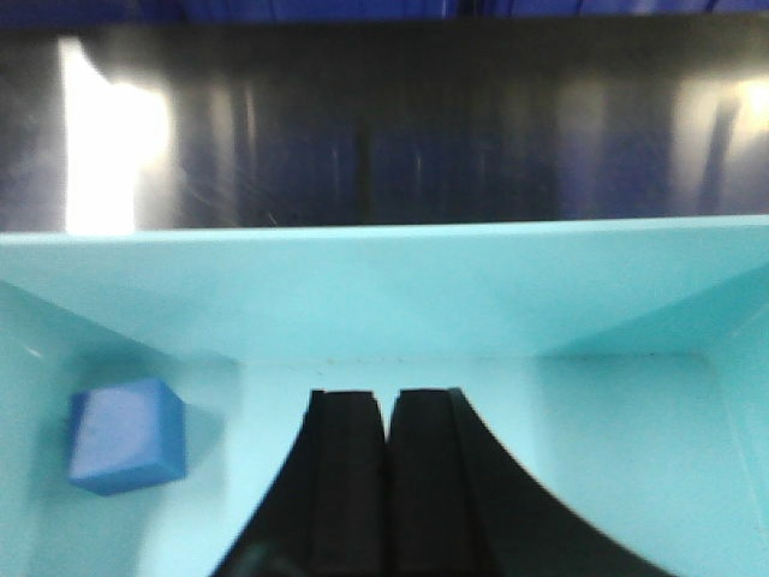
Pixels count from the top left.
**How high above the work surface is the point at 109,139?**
approx. 0mm

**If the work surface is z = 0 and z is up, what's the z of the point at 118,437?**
approx. 36mm

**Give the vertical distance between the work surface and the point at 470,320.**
approx. 39mm

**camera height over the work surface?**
approx. 268mm

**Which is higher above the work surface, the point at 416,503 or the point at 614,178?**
the point at 416,503

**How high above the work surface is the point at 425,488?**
approx. 181mm

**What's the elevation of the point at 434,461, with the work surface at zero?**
approx. 178mm

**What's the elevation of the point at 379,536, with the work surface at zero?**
approx. 188mm

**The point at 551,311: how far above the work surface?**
approx. 46mm

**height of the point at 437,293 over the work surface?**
approx. 62mm

